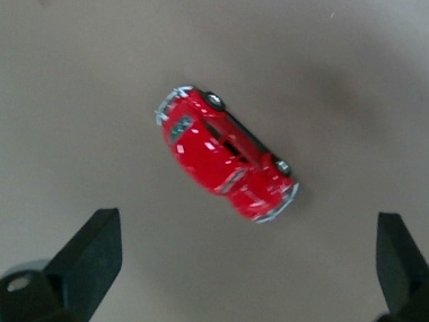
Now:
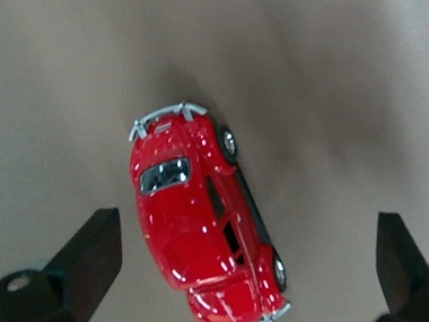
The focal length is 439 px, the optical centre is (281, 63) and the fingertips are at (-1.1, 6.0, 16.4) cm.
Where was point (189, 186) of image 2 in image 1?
[195, 130]
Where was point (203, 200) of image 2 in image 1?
[205, 133]
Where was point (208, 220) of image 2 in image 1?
[213, 144]
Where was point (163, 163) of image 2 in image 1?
[175, 124]
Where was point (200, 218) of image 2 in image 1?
[207, 144]
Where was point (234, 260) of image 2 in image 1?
[239, 161]
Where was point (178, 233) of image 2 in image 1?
[199, 157]
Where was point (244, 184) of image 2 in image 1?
[234, 120]
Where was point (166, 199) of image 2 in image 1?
[185, 142]
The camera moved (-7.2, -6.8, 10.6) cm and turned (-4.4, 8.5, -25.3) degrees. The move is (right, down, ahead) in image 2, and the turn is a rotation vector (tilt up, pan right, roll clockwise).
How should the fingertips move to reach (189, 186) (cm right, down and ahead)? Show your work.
Same point in image 1: (195, 130)
Lens distortion: small
Corrected for the turn = (195, 130) rotated by (4.4, -8.5, 25.3) degrees = (113, 40)
Shift in y = 40 - 186 = -146 px
Pixels from centre = 40 - 63 = -23 px
Depth = (focal length · move down - pixels from centre · move ahead) / shift = (439 · (-6.8) - (-23) · 10.6) / (-146) = (-2985.2 - (-243.8)) / (-146) = -2741.4 / (-146) = 18.8 cm
Right of the camera = (x - centre x) · depth / focal length = (189 - 281) · 18.8 / 439 = -3.9 cm
Down from the camera = (y - centre y) · depth / focal length = (186 - 63) · 18.8 / 439 = 5.3 cm
From the fingertips = (right, down, depth) - fingertips = (-3.9, 5.3, 18.8) - (-1.1, 6.0, 16.4) = (-2.8, -0.7, 2.4) cm
Between the fingers? no
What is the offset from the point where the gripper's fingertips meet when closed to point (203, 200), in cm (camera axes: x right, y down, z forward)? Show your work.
Same point in image 1: (205, 133)
Lens distortion: small
Corrected for the turn = (205, 133) rotated by (4.4, -8.5, 25.3) degrees = (122, 47)
Shift in y = 47 - 200 = -153 px
Pixels from centre = 47 - 63 = -16 px
Depth = (focal length · move down - pixels from centre · move ahead) / shift = (439 · (-6.8) - (-16) · 10.6) / (-153) = (-2985.2 - (-169.6)) / (-153) = -2815.6 / (-153) = 18.4 cm
Right of the camera = (x - centre x) · depth / focal length = (203 - 281) · 18.4 / 439 = -3.3 cm
Down from the camera = (y - centre y) · depth / focal length = (200 - 63) · 18.4 / 439 = 5.7 cm
From the fingertips = (right, down, depth) - fingertips = (-3.3, 5.7, 18.4) - (-1.1, 6.0, 16.4) = (-2.2, -0.3, 2.0) cm
Between the fingers? no
